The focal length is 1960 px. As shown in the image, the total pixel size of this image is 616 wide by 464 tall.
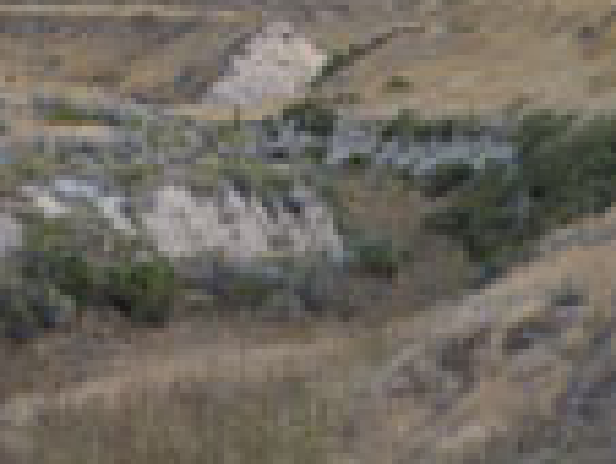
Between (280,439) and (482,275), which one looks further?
(482,275)

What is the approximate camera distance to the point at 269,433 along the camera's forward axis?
11043mm

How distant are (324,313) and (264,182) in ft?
13.3

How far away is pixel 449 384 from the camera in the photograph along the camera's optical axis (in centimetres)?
1264

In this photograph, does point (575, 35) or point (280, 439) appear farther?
point (575, 35)

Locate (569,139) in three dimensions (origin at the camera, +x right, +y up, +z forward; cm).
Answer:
(310, 112, 2367)

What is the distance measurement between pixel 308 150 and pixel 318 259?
9.46 meters

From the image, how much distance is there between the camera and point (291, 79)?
4433cm

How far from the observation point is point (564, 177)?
885 inches

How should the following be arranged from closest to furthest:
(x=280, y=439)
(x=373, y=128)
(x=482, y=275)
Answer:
(x=280, y=439) < (x=482, y=275) < (x=373, y=128)

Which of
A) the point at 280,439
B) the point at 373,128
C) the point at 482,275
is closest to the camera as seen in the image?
the point at 280,439

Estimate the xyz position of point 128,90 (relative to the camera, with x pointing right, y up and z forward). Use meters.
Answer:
(-4.17, 3.27, 44.80)

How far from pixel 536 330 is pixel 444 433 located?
1685 mm

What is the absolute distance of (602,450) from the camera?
10.8 meters

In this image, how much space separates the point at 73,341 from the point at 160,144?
867cm

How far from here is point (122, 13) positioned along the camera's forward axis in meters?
54.1

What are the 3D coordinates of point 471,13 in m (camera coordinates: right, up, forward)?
(3.34, 4.52, 40.66)

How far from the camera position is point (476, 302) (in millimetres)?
14494

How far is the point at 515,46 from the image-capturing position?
3616 centimetres

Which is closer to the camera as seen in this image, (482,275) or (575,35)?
(482,275)

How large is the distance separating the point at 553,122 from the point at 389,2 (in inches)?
1601

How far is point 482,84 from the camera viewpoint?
33286 mm

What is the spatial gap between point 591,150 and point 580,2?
45.0 feet
